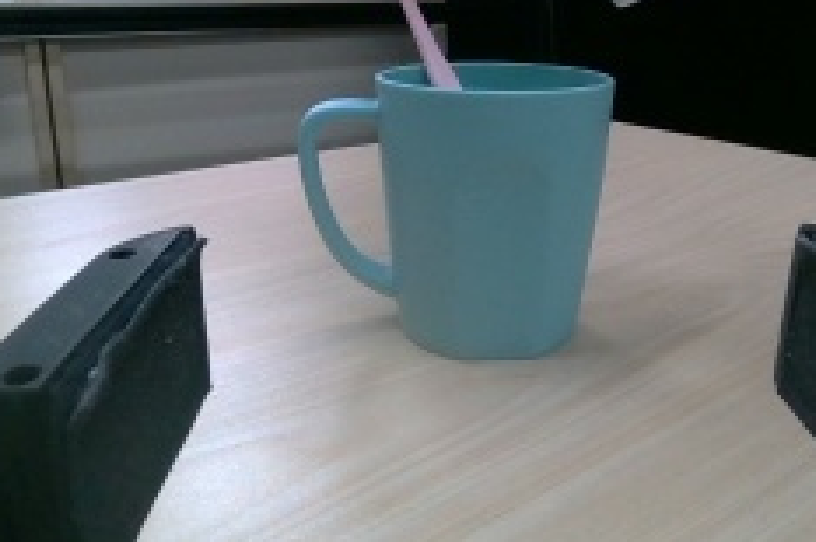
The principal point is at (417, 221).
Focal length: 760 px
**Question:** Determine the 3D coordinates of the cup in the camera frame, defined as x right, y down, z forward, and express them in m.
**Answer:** (0.025, -0.026, 0.248)

